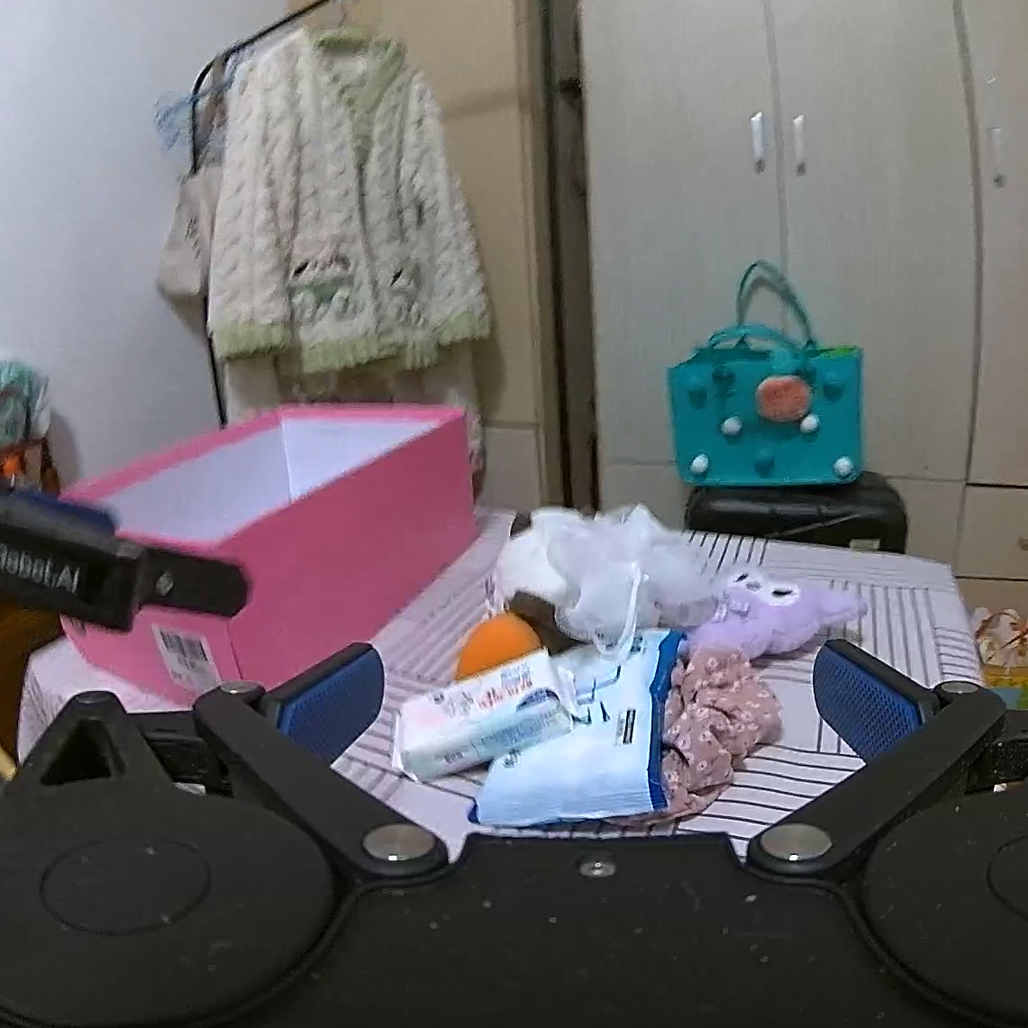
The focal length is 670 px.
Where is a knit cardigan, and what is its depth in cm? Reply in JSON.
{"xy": [334, 215], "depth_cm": 97.7}
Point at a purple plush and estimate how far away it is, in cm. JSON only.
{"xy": [773, 608], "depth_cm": 35.1}
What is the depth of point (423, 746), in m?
0.27
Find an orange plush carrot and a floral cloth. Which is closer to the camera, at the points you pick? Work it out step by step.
Orange plush carrot: at (497, 642), depth ≈ 32.8 cm
Floral cloth: at (717, 725), depth ≈ 25.9 cm
Compare the depths: 25.9 < 32.8
Closer to the camera: floral cloth
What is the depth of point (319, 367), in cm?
100.3
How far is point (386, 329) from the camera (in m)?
1.10
